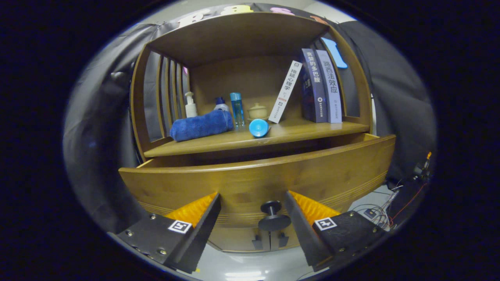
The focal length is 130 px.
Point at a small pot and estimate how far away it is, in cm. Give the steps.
Position in the image: (258, 112)
Edges: (247, 111), (266, 110)
Span in pixels = √((266 - 247)² + (111 - 110)²) = 19 px
Physical span ≈ 6.8 cm
Distance from the camera = focal length · physical span / span in pixels = 130 · 6.8 / 19 = 46.5 cm
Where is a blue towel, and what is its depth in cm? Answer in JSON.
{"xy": [211, 124], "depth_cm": 31.3}
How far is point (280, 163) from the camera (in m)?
0.138
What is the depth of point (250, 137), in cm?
23.6
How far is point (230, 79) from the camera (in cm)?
48.9
